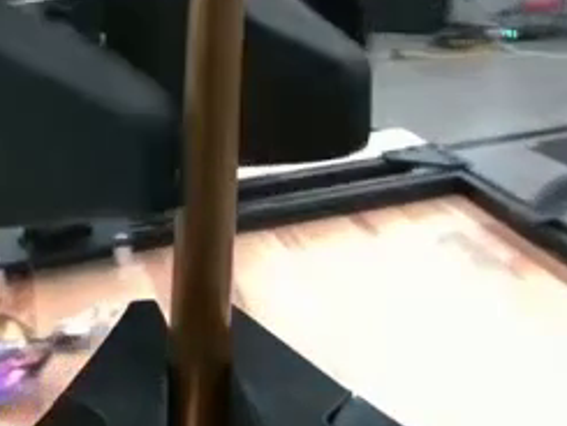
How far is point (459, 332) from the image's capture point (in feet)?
1.724

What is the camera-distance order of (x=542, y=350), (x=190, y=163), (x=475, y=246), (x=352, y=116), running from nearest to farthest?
(x=190, y=163) < (x=352, y=116) < (x=542, y=350) < (x=475, y=246)

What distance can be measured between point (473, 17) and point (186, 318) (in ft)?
15.794

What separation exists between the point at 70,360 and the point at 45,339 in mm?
30

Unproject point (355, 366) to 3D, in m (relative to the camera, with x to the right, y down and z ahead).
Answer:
(0.042, 0.096, 0.490)

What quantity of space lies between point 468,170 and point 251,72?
645mm

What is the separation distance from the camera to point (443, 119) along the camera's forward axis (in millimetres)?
3426

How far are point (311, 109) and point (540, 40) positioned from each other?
4.765 metres

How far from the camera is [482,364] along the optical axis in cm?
49.2

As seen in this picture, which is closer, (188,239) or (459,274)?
(188,239)

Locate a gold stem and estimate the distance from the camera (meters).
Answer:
[211,126], 0.076 meters

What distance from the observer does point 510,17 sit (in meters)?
4.563

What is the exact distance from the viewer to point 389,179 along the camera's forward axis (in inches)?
28.37

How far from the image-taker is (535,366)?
491mm

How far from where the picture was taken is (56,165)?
0.275 feet

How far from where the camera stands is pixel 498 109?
3.489m

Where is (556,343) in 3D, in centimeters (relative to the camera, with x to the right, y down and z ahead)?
(16.5, 8.1, 51.3)

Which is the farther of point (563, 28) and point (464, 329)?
point (563, 28)
